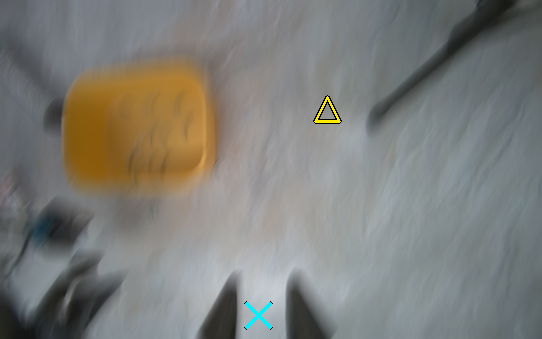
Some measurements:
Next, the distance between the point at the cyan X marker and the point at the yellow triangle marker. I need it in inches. 13.1 in
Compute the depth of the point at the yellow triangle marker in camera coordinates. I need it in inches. 11.9 in
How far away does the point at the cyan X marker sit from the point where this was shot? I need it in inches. 12.5 in
